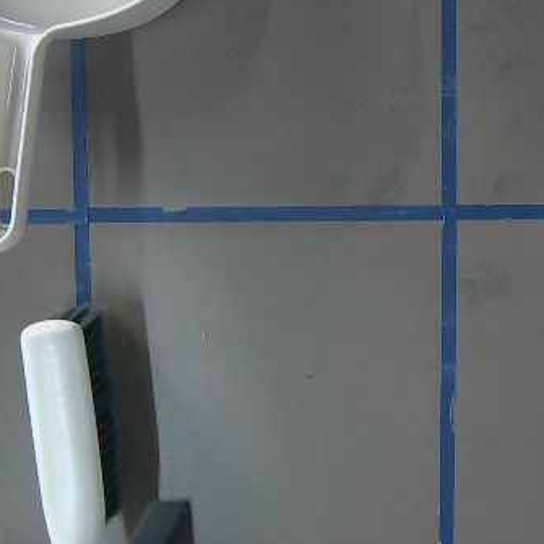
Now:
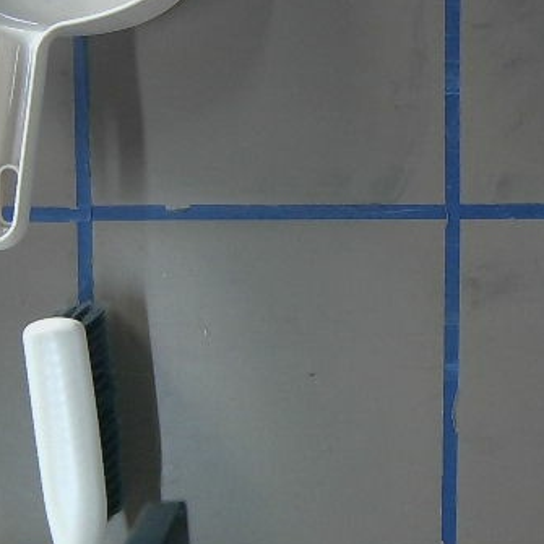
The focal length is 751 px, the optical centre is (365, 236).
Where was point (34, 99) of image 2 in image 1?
[32, 102]
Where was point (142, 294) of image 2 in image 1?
[139, 296]
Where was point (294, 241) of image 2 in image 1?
[292, 242]
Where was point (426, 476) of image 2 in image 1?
[424, 477]
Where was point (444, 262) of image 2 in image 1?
[441, 263]
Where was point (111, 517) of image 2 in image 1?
[109, 519]
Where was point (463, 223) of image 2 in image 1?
[460, 224]
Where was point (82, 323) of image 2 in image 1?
[79, 326]
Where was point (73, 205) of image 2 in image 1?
[71, 207]
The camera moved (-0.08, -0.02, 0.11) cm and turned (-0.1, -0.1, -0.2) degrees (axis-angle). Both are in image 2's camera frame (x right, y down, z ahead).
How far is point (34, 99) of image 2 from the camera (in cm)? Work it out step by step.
Same point in image 1: (32, 102)
Lens distortion: small
With the camera's turn undone = (32, 102) rotated by (0.1, 0.1, 0.2) degrees = (34, 100)
Shift in y = 100 - 99 = 1 px, too small to triangulate
Depth by eye: about 43.1 cm
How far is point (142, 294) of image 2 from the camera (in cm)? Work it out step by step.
Same point in image 1: (139, 296)
Lens distortion: small
With the camera's turn undone = (139, 296) rotated by (0.1, 0.1, 0.2) degrees = (140, 294)
Shift in x = 140 - 142 = -2 px, too small to triangulate
Depth by eye: about 50.3 cm
